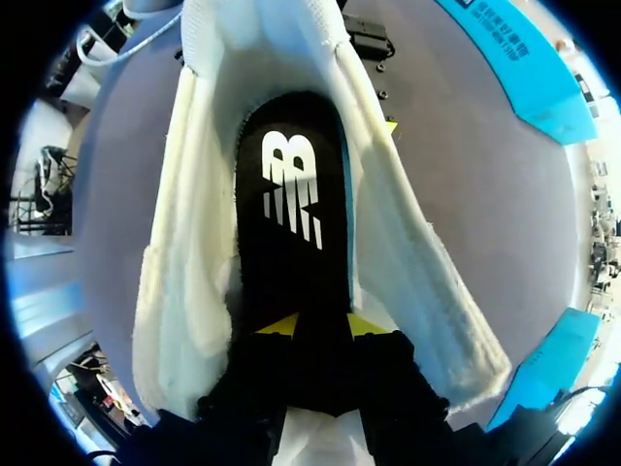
Guess how far the black insole at (291, 193) is from the lens. Use inches. Leave out the unit. Answer: 3.7
I'd like the distance from the camera to point (392, 95). Use inches. Leave out the unit. Answer: 5.4
Say the depth of point (315, 134). Use inches. Leave out the unit. Answer: 3.4
Need to know if point (288, 145) is further from the camera than point (415, 107). True or false? Answer: false
Based on this photo, what's the distance between the black insole at (291, 193) and point (318, 185) in inches? Leave out the unit. Answer: 0.5
